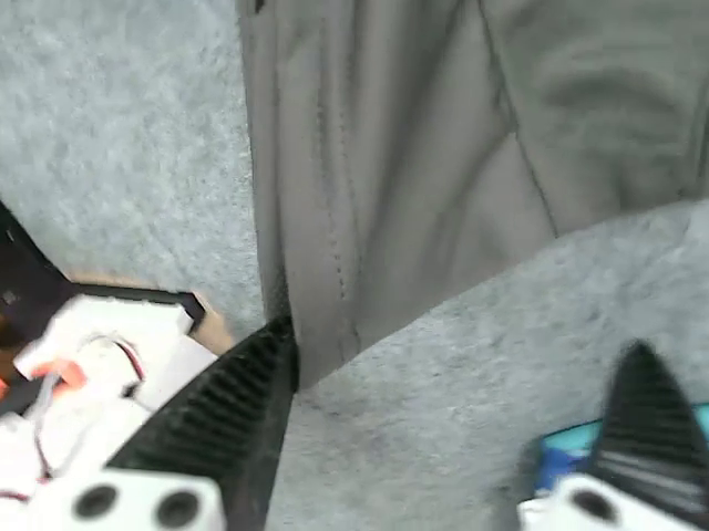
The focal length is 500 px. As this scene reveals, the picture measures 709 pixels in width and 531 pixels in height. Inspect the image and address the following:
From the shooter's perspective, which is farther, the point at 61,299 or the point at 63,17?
the point at 61,299

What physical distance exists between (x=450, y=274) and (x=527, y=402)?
0.098 metres

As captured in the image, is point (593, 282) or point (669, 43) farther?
point (593, 282)

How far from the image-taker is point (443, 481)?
0.292m

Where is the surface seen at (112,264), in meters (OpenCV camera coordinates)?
(-0.108, 0.003, 0.230)

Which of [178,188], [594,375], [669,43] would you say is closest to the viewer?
[669,43]

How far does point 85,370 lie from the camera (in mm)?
237

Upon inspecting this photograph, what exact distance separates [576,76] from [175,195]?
16.1cm

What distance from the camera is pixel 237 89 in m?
0.191

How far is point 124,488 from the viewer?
0.238 feet

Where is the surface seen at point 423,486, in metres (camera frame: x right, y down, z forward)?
(0.044, 0.132, 0.294)

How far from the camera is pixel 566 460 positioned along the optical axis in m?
0.246

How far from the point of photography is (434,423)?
0.269 metres

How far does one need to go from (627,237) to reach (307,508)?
0.774 ft

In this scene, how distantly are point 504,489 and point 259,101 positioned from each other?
0.252 metres

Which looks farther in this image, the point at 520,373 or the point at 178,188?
the point at 520,373

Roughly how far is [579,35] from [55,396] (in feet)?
0.879

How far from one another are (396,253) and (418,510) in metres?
0.190

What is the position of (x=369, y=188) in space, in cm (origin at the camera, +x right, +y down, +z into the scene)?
(0.8, -2.6, 18.4)

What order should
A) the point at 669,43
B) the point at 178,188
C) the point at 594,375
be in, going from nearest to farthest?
the point at 669,43 → the point at 178,188 → the point at 594,375

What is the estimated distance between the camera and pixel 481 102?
179 mm

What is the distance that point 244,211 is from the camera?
0.705 ft

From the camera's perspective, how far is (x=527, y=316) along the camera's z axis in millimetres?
234
